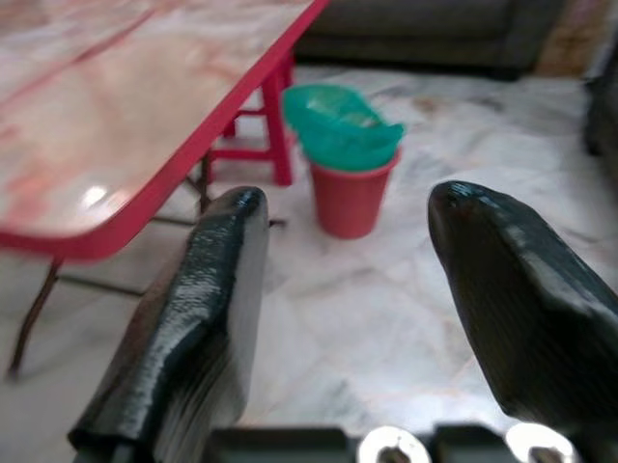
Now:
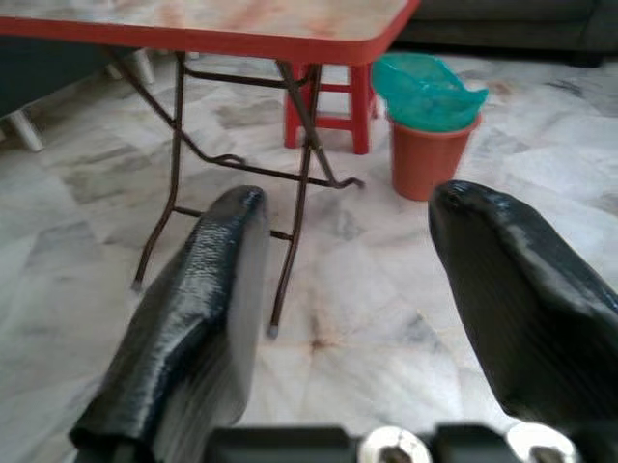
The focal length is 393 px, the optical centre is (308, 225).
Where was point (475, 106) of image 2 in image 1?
[393, 142]
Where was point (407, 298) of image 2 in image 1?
[332, 359]
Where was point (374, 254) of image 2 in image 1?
[296, 307]
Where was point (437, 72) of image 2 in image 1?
[352, 105]
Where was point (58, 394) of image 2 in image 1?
out of view
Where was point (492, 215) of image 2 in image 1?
on the gripper
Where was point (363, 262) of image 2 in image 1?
[284, 319]
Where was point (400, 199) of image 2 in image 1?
[325, 238]
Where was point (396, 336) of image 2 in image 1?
[319, 409]
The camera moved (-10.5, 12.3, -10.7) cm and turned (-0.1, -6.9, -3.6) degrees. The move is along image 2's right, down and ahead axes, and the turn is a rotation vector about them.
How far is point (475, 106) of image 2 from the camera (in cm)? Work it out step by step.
In image 1: (393, 142)
Lens distortion: small
Corrected for the turn = (393, 142) rotated by (0.1, 6.9, 3.6) degrees = (449, 146)
Disparity in y = 146 - 106 = 40 px
Pixels from centre = 146 - 225 = -79 px
Depth = (focal length * move down - pixels from centre * move ahead) / disparity = (393 * 12.3 - (-79) * (-10.7)) / 40 = (4833.9 - 845.3) / 40 = 3988.6 / 40 = 99.7 cm
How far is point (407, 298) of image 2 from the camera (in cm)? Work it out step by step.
In image 1: (332, 359)
Lens distortion: small
Corrected for the turn = (332, 359) rotated by (0.1, 6.9, 3.6) degrees = (371, 363)
Disparity in y = 363 - 298 = 65 px
Pixels from centre = 363 - 225 = 138 px
Depth = (focal length * move down - pixels from centre * move ahead) / disparity = (393 * 12.3 - 138 * (-10.7)) / 65 = (4833.9 - (-1476.6)) / 65 = 6310.5 / 65 = 97.1 cm
